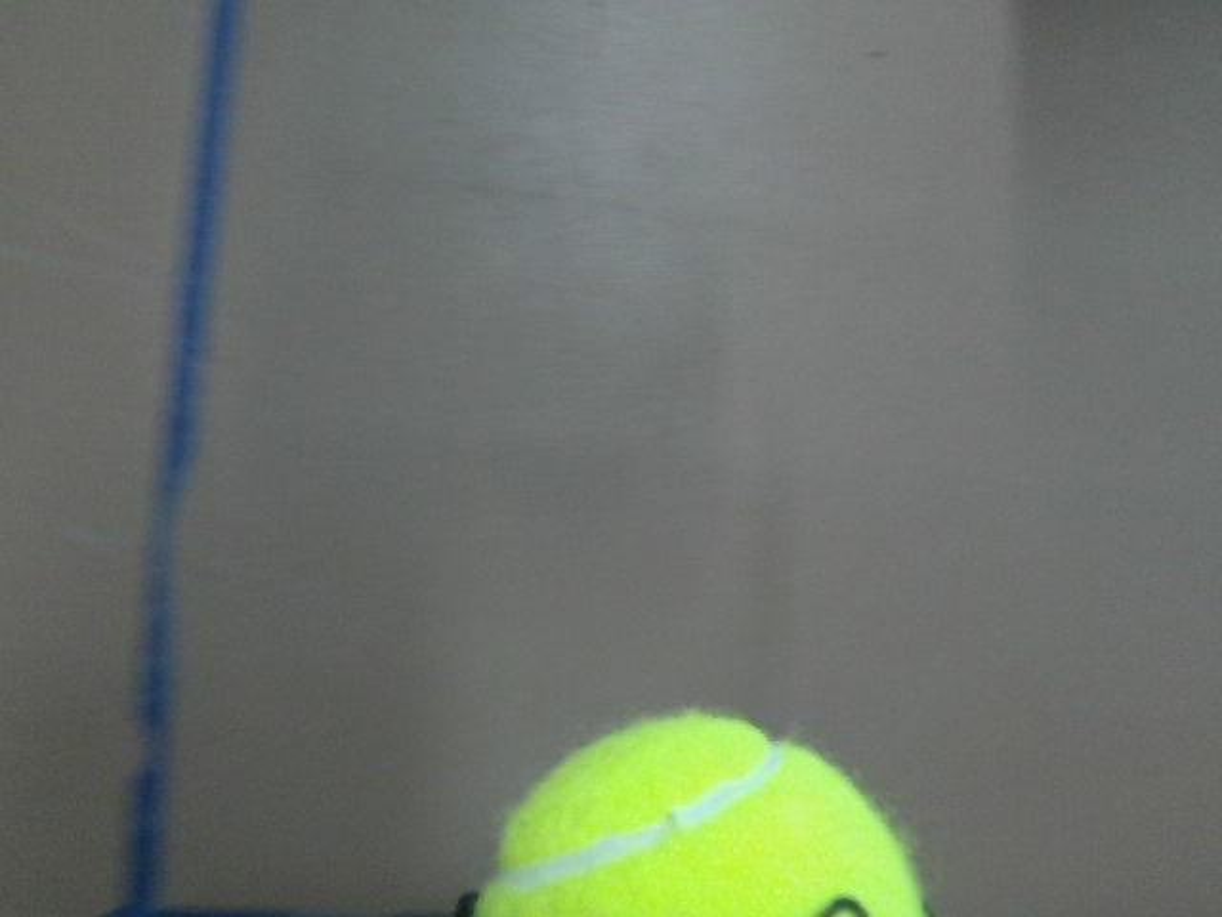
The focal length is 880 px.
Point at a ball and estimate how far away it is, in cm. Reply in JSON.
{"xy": [684, 812], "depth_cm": 13.4}
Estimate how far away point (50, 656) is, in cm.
26.4
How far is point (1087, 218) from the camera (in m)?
0.321
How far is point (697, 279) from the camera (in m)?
0.300
